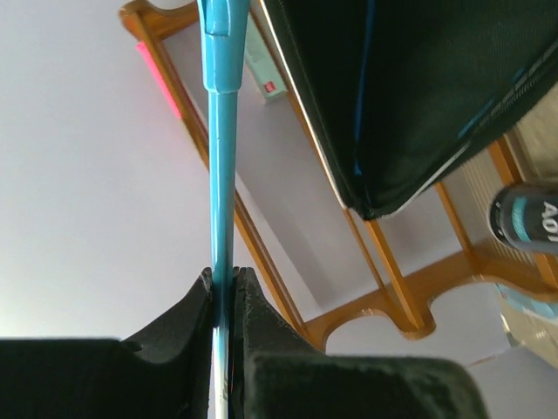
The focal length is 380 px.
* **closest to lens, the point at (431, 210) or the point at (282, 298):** point at (282, 298)
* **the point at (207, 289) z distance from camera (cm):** 12.0
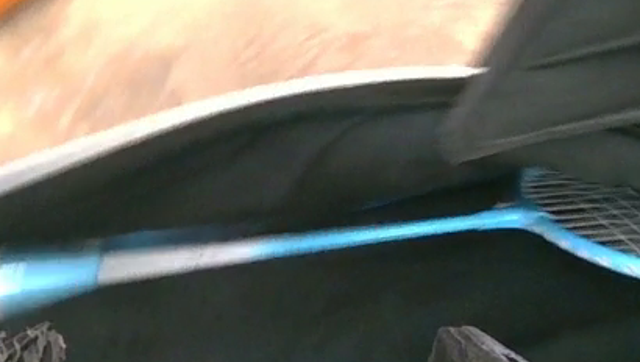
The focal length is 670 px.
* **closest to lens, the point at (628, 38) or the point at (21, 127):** point at (628, 38)
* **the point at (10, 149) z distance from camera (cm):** 39.7
